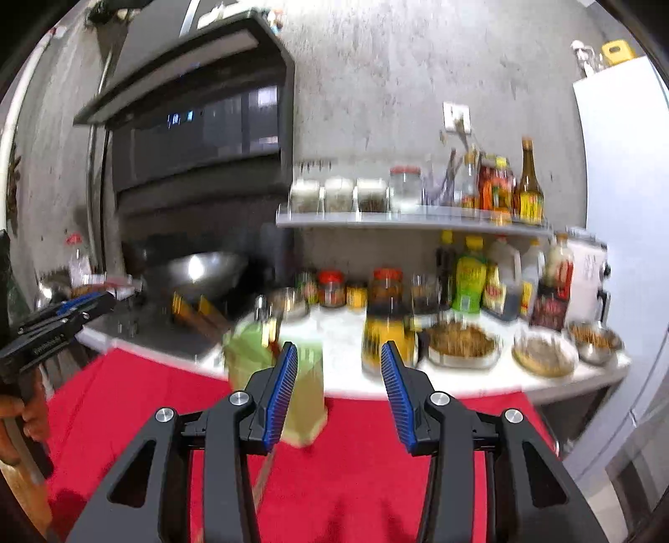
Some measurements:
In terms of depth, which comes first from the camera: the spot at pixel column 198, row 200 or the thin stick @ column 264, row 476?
The thin stick @ column 264, row 476 is closer.
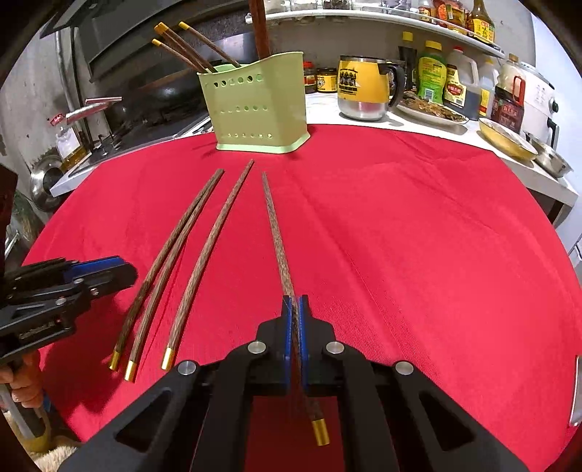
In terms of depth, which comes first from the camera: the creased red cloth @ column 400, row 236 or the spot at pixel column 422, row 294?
The spot at pixel column 422, row 294 is closer.
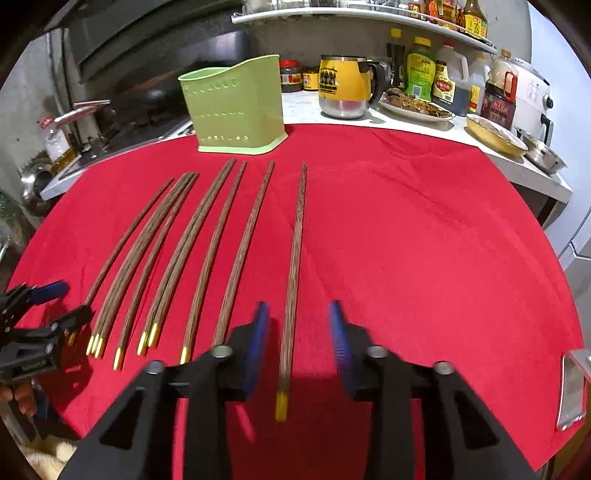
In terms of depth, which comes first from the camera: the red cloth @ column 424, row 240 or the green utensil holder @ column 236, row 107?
The red cloth is closer.
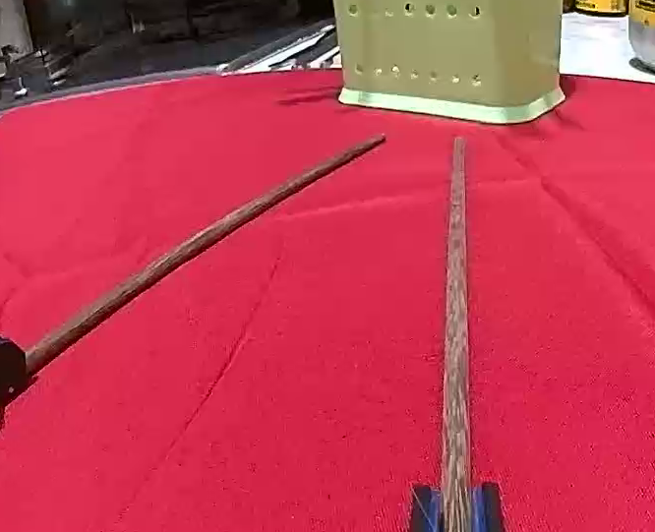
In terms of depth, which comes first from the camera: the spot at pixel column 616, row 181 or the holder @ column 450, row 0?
The spot at pixel column 616, row 181 is closer.
